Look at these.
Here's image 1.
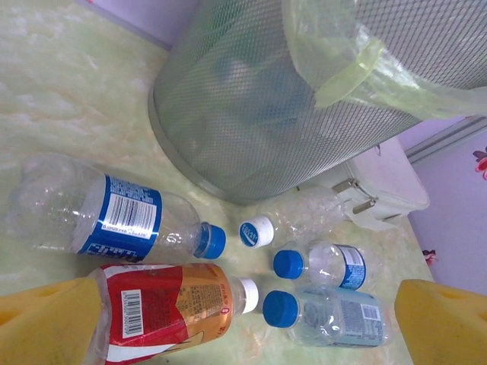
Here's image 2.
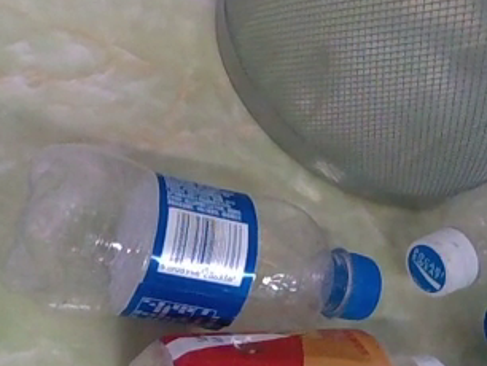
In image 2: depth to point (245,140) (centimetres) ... 34
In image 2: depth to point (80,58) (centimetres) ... 32
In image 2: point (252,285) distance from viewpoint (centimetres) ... 24
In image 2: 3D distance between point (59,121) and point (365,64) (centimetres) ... 15
